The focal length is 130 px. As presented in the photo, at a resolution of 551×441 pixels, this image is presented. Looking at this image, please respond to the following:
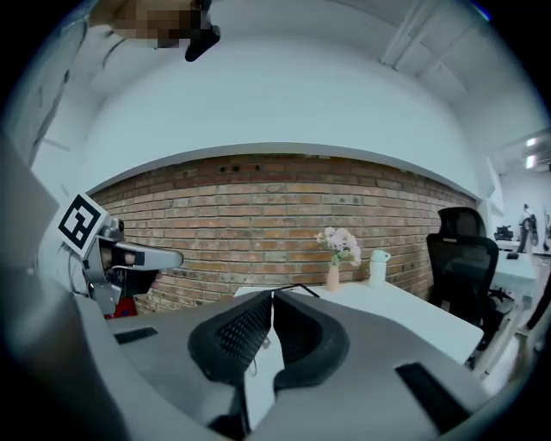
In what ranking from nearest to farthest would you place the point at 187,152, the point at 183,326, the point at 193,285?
the point at 183,326 < the point at 187,152 < the point at 193,285

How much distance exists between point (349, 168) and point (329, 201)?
0.24 metres

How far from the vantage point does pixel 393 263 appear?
2.036ft

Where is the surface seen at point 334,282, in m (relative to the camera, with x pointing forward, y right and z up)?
(0.540, 0.270, -0.274)

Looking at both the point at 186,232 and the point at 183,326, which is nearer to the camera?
the point at 183,326

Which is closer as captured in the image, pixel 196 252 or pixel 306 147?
pixel 306 147

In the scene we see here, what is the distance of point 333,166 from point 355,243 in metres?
0.43

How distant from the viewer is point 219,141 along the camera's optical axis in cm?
50.5

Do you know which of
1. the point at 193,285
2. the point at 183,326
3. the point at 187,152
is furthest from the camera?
the point at 193,285

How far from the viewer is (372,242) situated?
627 millimetres

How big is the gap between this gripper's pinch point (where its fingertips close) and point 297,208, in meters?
0.56

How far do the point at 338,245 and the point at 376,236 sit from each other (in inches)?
14.20

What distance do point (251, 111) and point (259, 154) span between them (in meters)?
0.22

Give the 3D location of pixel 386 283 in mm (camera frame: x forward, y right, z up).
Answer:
(516, 569, -312)

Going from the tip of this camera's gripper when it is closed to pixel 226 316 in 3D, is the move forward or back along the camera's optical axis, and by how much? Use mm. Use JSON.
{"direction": "back", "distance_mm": 42}

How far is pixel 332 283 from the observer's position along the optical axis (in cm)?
54.2

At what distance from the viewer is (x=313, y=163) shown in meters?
0.64

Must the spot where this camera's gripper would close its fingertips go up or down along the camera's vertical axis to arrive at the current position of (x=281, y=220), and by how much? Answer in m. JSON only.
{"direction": "up", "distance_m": 0.065}

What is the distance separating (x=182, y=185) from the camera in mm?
642

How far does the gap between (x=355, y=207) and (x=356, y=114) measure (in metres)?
0.52

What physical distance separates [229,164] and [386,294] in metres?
0.99

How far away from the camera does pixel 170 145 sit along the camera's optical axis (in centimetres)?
50.4

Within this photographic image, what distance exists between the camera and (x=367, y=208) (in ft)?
2.08

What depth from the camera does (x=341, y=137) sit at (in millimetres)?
507

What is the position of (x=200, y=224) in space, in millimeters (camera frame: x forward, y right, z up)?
(636, -402, -5)

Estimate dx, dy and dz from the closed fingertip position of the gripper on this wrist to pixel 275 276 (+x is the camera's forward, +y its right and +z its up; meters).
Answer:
(0.519, 0.004, -0.211)
